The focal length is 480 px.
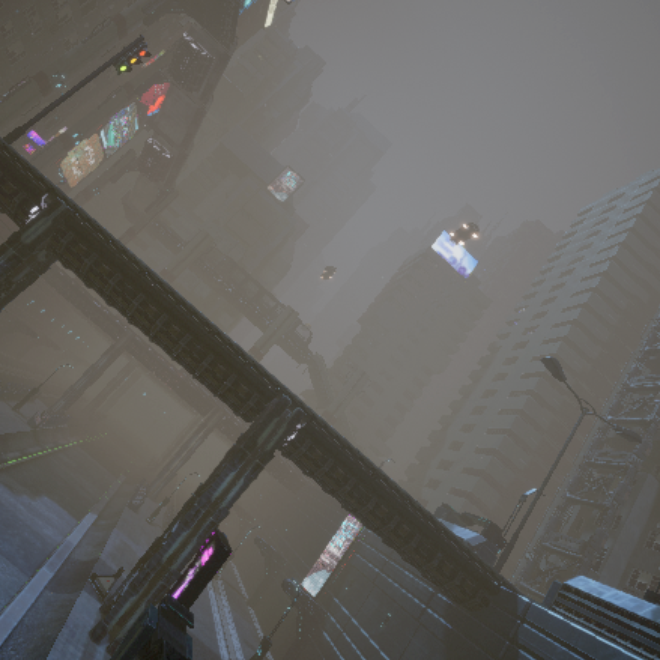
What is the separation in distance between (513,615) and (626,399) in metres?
29.8

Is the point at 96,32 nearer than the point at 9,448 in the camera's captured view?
No

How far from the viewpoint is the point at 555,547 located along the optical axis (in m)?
38.5

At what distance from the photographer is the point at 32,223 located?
19970 millimetres

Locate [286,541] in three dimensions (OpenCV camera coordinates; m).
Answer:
(-4.59, 21.13, 48.67)

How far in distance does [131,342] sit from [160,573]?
36.3 m

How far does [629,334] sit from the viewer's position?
67372 millimetres

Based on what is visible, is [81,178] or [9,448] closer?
[9,448]

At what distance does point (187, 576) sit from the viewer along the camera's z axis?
57.4 feet

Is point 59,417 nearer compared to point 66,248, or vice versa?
point 66,248

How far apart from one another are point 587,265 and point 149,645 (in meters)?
75.6

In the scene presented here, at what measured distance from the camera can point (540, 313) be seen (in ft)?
245

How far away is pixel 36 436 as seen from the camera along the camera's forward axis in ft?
132

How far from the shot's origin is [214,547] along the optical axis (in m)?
17.3

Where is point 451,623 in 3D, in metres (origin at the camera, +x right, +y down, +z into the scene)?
(5.76, 14.16, 24.29)

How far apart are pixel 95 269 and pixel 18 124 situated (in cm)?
4135

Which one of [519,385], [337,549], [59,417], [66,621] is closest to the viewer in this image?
[66,621]

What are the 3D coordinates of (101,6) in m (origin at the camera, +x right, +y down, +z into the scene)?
(-23.90, -33.66, 47.35)

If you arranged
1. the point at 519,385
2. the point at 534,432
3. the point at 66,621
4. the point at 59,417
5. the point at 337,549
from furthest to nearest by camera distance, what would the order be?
1. the point at 519,385
2. the point at 534,432
3. the point at 59,417
4. the point at 337,549
5. the point at 66,621

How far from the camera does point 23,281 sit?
21.8m

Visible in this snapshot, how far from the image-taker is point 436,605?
25.9m

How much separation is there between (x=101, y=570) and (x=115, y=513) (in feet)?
49.6

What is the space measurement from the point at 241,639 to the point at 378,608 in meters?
10.4
